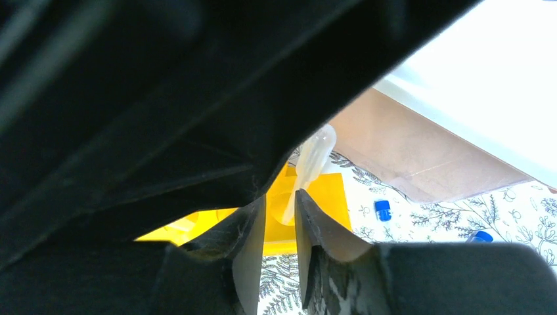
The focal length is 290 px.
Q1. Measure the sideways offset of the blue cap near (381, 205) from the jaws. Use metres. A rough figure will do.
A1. 0.09 m to the right.

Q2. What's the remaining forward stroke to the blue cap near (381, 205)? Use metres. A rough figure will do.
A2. ~0.05 m.

